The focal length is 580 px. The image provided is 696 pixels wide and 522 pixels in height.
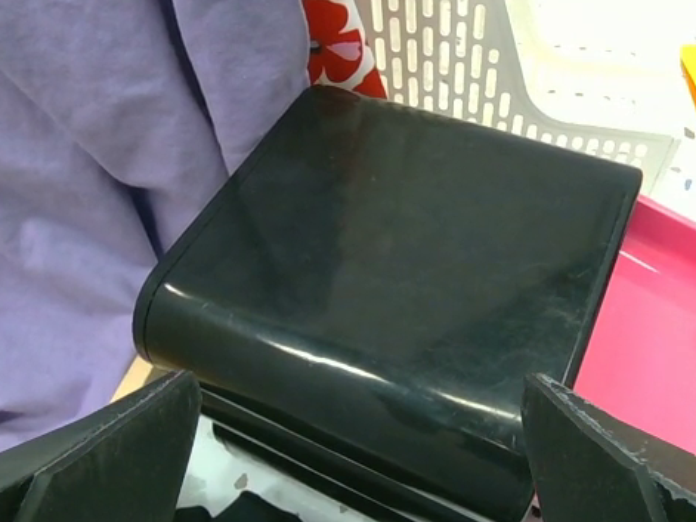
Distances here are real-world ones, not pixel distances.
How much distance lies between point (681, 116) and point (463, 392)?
1.573ft

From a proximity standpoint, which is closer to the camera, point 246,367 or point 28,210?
point 246,367

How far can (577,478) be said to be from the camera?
0.101m

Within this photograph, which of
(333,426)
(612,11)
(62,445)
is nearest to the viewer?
(62,445)

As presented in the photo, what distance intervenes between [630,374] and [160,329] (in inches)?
8.91

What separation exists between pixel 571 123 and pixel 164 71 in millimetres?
302

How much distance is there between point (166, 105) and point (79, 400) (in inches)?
9.27

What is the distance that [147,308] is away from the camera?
0.266 meters

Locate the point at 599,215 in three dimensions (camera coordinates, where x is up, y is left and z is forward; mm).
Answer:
(21, -116, 259)

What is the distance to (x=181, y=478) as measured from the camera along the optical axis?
13.5 centimetres

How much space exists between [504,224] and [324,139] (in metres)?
0.109

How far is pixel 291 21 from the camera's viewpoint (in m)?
0.277

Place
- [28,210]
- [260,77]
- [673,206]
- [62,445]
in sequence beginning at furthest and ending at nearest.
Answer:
[673,206]
[28,210]
[260,77]
[62,445]

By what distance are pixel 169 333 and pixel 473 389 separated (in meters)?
0.137

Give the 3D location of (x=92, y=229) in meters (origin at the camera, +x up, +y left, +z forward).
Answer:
(0.019, 0.162, 0.378)

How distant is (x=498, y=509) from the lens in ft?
0.683

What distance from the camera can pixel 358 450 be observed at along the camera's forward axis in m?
0.235

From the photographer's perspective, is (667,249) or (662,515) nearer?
(662,515)

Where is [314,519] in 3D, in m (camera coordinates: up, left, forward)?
(-0.169, 0.022, 0.369)

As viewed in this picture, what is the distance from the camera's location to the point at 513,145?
293 millimetres

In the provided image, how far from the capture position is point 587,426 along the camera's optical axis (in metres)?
0.100

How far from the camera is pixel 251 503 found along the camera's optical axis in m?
0.326

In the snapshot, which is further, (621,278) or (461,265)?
(621,278)
